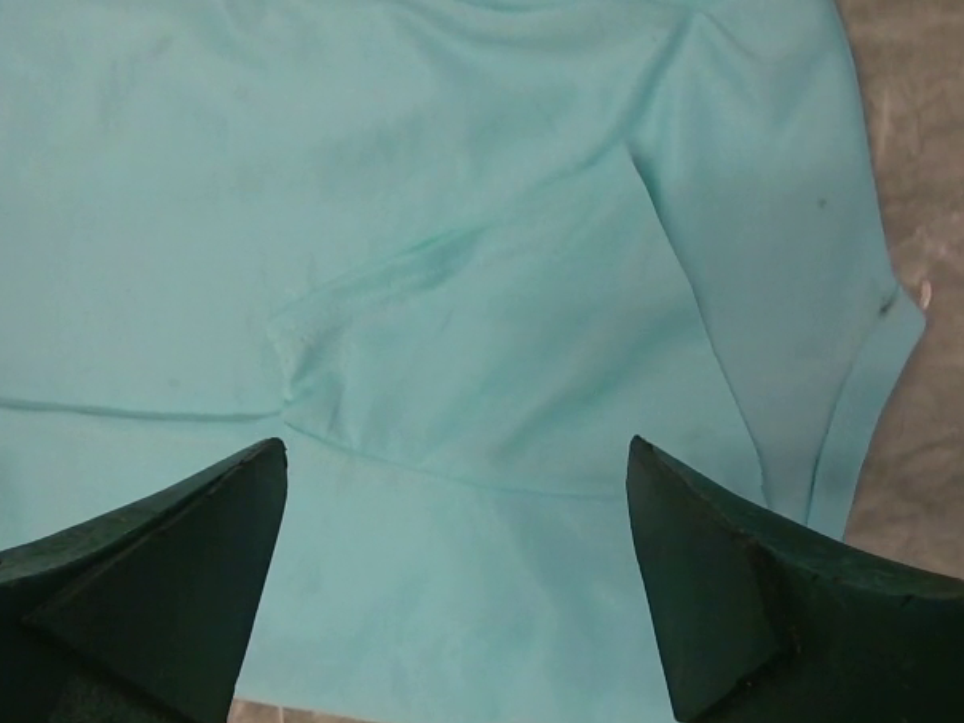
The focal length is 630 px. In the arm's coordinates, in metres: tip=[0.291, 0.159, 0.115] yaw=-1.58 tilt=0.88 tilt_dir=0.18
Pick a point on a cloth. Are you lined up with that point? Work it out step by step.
Cloth: at (454, 246)
Going straight down, the gripper lands at: (523, 421)
Gap right in the picture ~ -0.028 m
Gap up in the picture ~ 0.070 m
Picture right, in the arm's axes = (cos(yaw), sin(yaw)) = (cos(-1.58), sin(-1.58)) = (-0.009, -1.000)
Picture up, in the arm's axes = (-sin(yaw), cos(yaw)) = (1.000, -0.009)
Move = gap right * picture right + gap up * picture up = -0.028 * (-0.009, -1.000) + 0.070 * (1.000, -0.009) = (0.070, 0.027) m
New position = tip + move = (0.291, 0.159) + (0.070, 0.027) = (0.361, 0.186) m
Length of the move = sqrt(0.070**2 + 0.027**2) = 0.075 m
Lined up (within 0.02 m)? 0.075 >= 0.02, so no
